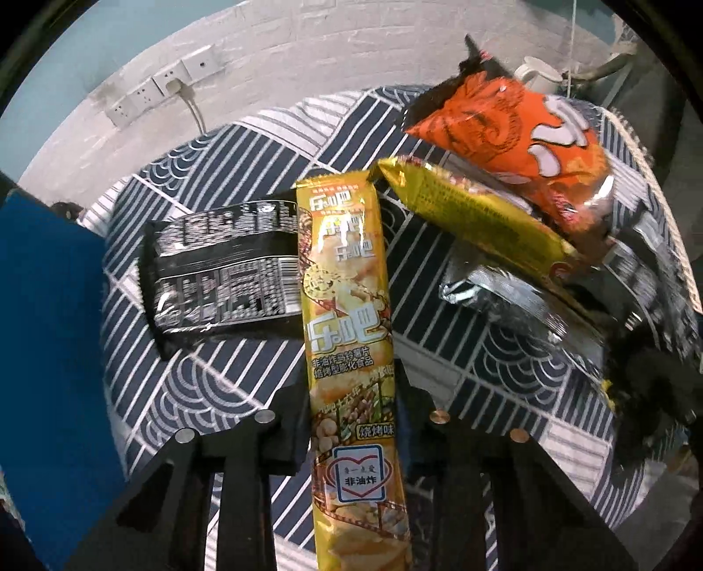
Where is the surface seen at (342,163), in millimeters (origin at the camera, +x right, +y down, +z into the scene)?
(-4, -89, 164)

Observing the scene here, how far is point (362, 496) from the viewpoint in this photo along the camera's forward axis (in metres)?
0.080

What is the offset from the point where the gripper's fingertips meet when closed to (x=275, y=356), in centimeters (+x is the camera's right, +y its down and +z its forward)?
(-4.1, -0.1, 1.2)

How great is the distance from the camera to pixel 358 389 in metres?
0.094

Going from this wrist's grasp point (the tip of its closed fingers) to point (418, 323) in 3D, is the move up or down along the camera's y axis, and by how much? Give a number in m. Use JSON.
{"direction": "up", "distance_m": 0.020}

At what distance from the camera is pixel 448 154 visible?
16.4cm

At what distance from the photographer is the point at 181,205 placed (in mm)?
157

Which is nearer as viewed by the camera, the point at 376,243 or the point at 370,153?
the point at 376,243

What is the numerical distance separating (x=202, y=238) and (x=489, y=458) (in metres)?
0.160

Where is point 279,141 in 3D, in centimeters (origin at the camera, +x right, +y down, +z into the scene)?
(-4.8, -10.5, 15.7)

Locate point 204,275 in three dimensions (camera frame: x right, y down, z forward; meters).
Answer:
(-0.075, -0.011, 0.125)

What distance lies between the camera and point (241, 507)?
4.4 cm

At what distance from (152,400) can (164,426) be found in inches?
0.69

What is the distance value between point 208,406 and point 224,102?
727 mm

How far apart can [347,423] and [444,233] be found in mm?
125

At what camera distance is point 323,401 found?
0.092m

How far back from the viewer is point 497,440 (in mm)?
67

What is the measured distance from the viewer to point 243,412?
13.3 centimetres

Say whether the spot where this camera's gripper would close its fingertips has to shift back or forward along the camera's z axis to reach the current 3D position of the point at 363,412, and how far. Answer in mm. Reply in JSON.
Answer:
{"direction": "back", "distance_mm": 40}

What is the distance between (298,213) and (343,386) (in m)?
0.080

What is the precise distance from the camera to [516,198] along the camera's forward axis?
158 millimetres

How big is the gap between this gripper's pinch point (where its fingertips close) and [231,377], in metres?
0.068

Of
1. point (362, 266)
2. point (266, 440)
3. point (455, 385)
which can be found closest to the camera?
point (266, 440)

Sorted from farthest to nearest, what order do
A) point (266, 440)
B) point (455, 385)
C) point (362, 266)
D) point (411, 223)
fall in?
point (411, 223), point (455, 385), point (362, 266), point (266, 440)

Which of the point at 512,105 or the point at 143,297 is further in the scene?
the point at 143,297

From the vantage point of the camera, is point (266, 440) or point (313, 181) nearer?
point (266, 440)

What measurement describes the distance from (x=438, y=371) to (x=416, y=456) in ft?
0.261
